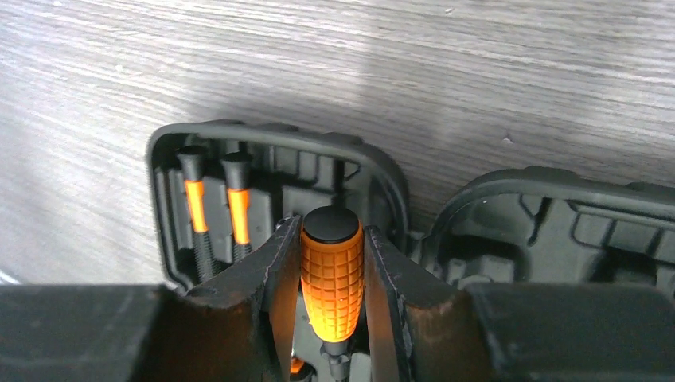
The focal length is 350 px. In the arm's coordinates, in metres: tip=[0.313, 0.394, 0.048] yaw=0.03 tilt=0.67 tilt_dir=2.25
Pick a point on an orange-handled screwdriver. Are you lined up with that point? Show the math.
Orange-handled screwdriver: pixel (331, 236)
Where the gripper would land if lowered vertically: (332, 231)
Error right in the image ≈ 0.008 m
Error up in the image ≈ 0.008 m
Image right, in the arm's axes = (cos(yaw), sin(yaw)) = (cos(0.03), sin(0.03)) = (1.000, 0.030)
Image up, in the arm's axes = (-sin(yaw), cos(yaw)) = (-0.030, 1.000)
Move = error right · image right + error up · image up = 0.008 · (1.000, 0.030) + 0.008 · (-0.030, 1.000) = (0.008, 0.008) m
Goal = tip + move = (0.313, 0.394) + (0.008, 0.008) = (0.321, 0.402) m
Length of the move = √(0.008² + 0.008²) = 0.011 m
Lined up (within 0.02 m)? 0.011 < 0.02, so yes
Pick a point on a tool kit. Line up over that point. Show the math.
Tool kit: pixel (537, 224)
Where the gripper would land if lowered vertically: (332, 231)
Error right in the image ≈ 0.078 m
Error up in the image ≈ 0.009 m
Image right, in the arm's axes = (cos(yaw), sin(yaw)) = (cos(0.03), sin(0.03)) = (1.000, 0.030)
Image up, in the arm's axes = (-sin(yaw), cos(yaw)) = (-0.030, 1.000)
Move = error right · image right + error up · image up = 0.078 · (1.000, 0.030) + 0.009 · (-0.030, 1.000) = (0.078, 0.011) m
Goal = tip + move = (0.313, 0.394) + (0.078, 0.011) = (0.391, 0.405) m
Length of the move = √(0.078² + 0.011²) = 0.079 m
Lined up before the move (within 0.02 m)? 0.079 ≥ 0.02, so no
